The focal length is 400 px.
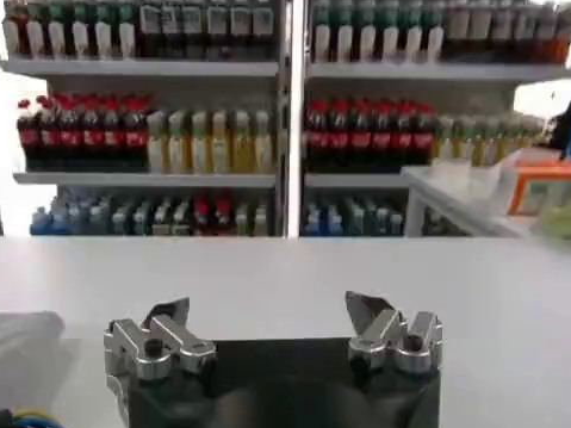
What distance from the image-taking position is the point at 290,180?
4.021 feet

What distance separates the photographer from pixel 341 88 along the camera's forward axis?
5.117 feet

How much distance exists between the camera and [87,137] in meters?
1.273

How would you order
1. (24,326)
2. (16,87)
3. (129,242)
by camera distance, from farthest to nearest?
(16,87) → (129,242) → (24,326)

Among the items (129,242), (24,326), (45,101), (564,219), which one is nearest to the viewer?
(24,326)

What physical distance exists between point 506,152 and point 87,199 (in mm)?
1524

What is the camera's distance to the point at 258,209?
1.479 meters

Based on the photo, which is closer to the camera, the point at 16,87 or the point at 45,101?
the point at 45,101

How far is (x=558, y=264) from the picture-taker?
57.1 cm

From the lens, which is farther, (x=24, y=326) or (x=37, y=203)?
(x=37, y=203)

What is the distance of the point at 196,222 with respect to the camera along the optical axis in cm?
137.2

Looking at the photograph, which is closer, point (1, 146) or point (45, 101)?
point (45, 101)

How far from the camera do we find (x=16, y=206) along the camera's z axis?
193.1 cm

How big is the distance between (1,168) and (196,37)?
4.369ft

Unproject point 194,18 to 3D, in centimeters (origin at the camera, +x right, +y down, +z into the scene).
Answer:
(-28.7, -61.5, 123.5)

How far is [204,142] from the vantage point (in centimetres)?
130.9

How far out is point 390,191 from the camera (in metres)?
1.598

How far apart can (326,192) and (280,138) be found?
43.6 centimetres

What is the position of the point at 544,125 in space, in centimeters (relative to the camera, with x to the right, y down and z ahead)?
(88.9, -30.3, 141.3)

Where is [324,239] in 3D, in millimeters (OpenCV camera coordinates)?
(60, 39, 619)

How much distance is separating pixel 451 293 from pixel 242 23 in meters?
1.097

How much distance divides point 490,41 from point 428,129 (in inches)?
13.07

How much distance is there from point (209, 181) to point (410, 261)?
0.891 metres
